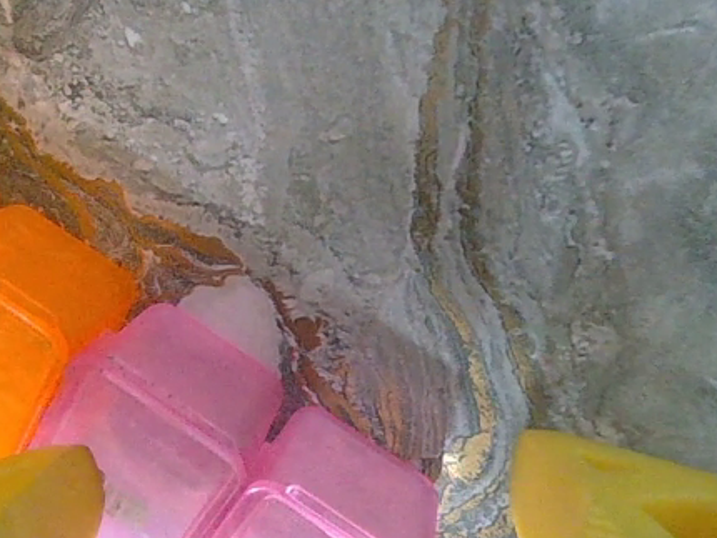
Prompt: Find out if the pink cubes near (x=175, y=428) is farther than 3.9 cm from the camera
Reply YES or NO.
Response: YES.

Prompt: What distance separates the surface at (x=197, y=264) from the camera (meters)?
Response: It's about 0.101 m away.

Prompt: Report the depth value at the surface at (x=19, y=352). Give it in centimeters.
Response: The depth is 8.6 cm.

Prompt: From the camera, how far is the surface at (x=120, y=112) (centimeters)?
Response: Estimated at 9.4 cm.

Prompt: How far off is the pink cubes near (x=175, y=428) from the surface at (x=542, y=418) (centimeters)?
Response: Estimated: 5.3 cm.

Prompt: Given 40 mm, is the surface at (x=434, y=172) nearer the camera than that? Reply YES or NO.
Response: NO.

